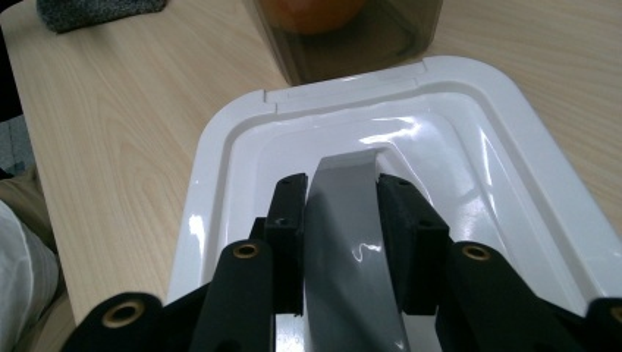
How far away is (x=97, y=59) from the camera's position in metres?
0.354

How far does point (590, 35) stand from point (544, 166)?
20.4 centimetres

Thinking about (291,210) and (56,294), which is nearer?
(291,210)

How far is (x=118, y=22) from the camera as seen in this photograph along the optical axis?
395mm

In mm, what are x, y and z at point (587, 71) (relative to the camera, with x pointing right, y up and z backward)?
(191, 72, -219)

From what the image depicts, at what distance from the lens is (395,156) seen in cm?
14.8

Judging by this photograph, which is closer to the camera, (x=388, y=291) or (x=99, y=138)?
(x=388, y=291)

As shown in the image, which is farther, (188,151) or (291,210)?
(188,151)

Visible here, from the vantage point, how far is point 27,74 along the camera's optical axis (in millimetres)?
363

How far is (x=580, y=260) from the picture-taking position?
0.091 meters

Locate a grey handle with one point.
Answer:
(344, 220)

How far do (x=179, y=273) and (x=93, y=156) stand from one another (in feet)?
0.669

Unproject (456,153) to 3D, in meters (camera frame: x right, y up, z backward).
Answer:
(0.065, 0.010, -0.142)

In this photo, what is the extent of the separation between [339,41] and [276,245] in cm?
18.1

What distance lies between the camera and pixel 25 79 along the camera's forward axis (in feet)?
1.170

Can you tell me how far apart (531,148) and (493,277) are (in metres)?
0.084

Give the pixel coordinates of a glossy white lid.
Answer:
[241,154]

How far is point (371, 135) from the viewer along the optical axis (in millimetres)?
162

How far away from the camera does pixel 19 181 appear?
37.6 centimetres
